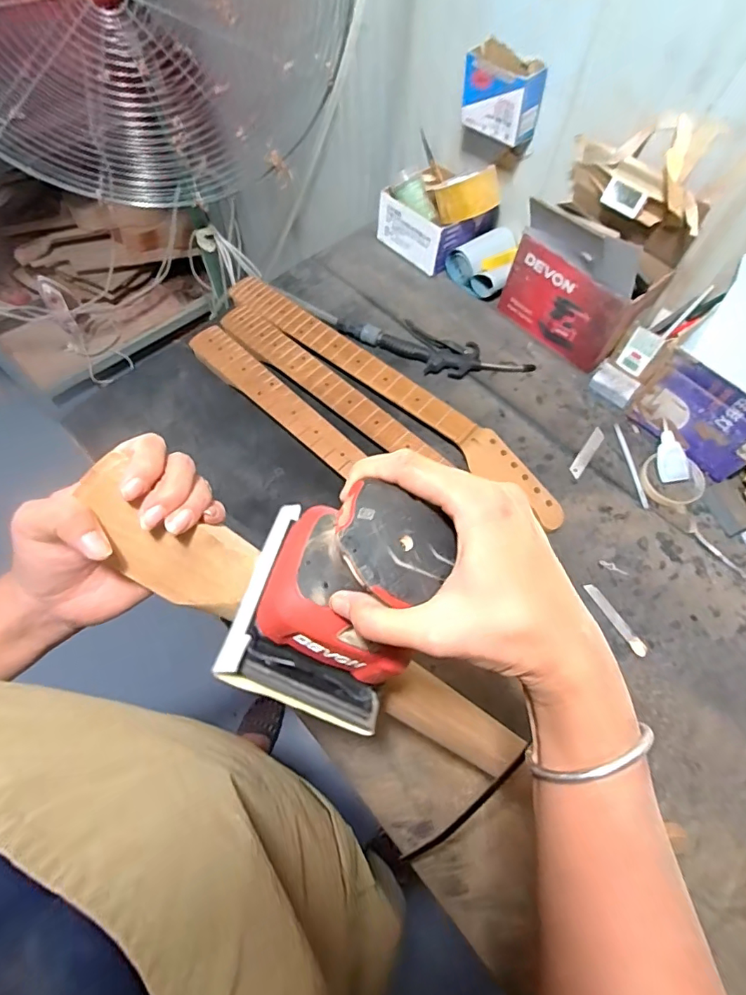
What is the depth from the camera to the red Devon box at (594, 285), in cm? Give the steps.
Opposite edges: (529, 199), (659, 292)
Physical span across the line of sight ≈ 24.5 cm
Apparent span = √((659 - 529)² + (292 - 199)²) = 160 px
Focal length ≈ 490 px
Distance from the camera = focal length · physical span / apparent span = 490 · 24.5 / 160 = 75.0 cm
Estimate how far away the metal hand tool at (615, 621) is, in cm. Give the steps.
Opposite edges: (585, 585), (646, 656)
Physical span across the line of sight ≈ 12.1 cm
Apparent span = √((646 - 585)² + (656 - 585)²) = 94 px
Distance from the camera = focal length · physical span / apparent span = 490 · 12.1 / 94 = 63.1 cm
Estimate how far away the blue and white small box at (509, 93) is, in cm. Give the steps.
Opposite edges: (503, 44), (504, 146)
Physical span across the line of sight ≈ 15.2 cm
Apparent span = √((504 - 503)² + (146 - 44)²) = 102 px
Distance from the camera = focal length · physical span / apparent span = 490 · 15.2 / 102 = 73.0 cm
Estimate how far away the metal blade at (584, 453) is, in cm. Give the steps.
Opposite edges: (602, 430), (572, 476)
Physical span across the line of sight ≈ 8.2 cm
Apparent span = √((602 - 572)² + (476 - 430)²) = 55 px
Distance from the camera = focal length · physical span / apparent span = 490 · 8.2 / 55 = 73.1 cm
